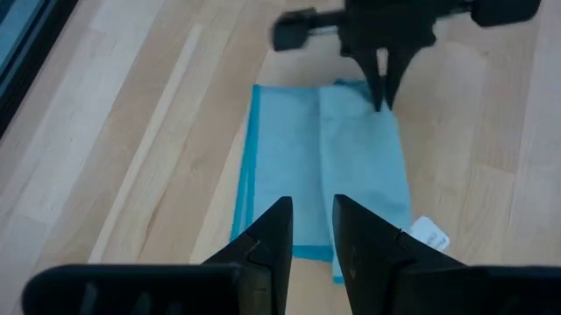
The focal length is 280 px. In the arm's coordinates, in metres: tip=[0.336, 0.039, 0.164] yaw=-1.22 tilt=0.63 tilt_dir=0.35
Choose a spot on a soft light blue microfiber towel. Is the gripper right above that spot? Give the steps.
Soft light blue microfiber towel: at (322, 152)
Going straight down, the gripper lands at: (294, 228)
Error right in the image ≈ 0.028 m
Error up in the image ≈ 0.074 m
Image right, in the arm's axes = (cos(yaw), sin(yaw)) = (cos(-1.22), sin(-1.22)) = (0.344, -0.939)
Image up, in the arm's axes = (-sin(yaw), cos(yaw)) = (0.939, 0.344)
Move = error right × image right + error up × image up = 0.028 × (0.344, -0.939) + 0.074 × (0.939, 0.344) = (0.079, -0.001) m
New position = tip + move = (0.336, 0.039) + (0.079, -0.001) = (0.415, 0.038) m
Length of the move = √(0.079² + (-0.001)²) = 0.079 m
Lined up (within 0.02 m)? 0.079 ≥ 0.02, so no
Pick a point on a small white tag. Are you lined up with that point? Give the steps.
Small white tag: at (427, 233)
Going straight down, the gripper lands at: (294, 228)
Error right in the image ≈ 0.128 m
Error up in the image ≈ -0.005 m
Image right, in the arm's axes = (cos(yaw), sin(yaw)) = (cos(-1.22), sin(-1.22)) = (0.344, -0.939)
Image up, in the arm's axes = (-sin(yaw), cos(yaw)) = (0.939, 0.344)
Move = error right × image right + error up × image up = 0.128 × (0.344, -0.939) + (-0.005) × (0.939, 0.344) = (0.039, -0.122) m
New position = tip + move = (0.336, 0.039) + (0.039, -0.122) = (0.375, -0.083) m
Length of the move = √(0.039² + (-0.122)²) = 0.128 m
Lined up (within 0.02 m)? 0.128 ≥ 0.02, so no
